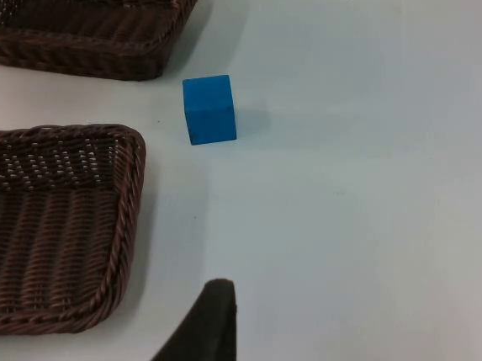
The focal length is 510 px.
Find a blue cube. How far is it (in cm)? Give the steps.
Location: (209, 110)
Edges: (205, 77), (213, 141)
Apparent span = sqrt((213 - 205)^2 + (141 - 77)^2) = 64 px
Actual span ≈ 6.6 cm
Depth = focal length * actual span / apparent span = 510 * 6.6 / 64 = 52.6 cm
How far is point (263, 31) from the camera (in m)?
0.662
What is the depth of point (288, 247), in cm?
45.0
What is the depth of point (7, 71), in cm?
62.8
